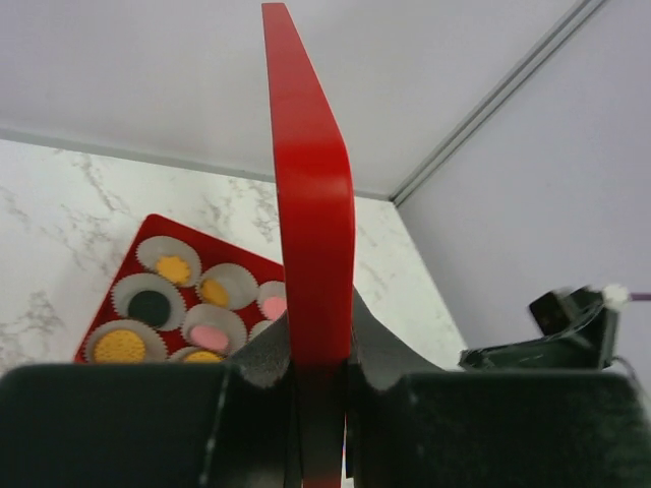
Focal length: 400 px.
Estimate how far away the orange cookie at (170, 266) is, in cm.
48.9
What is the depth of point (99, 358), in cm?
39.1
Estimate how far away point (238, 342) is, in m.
0.48
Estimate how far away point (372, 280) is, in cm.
72.7
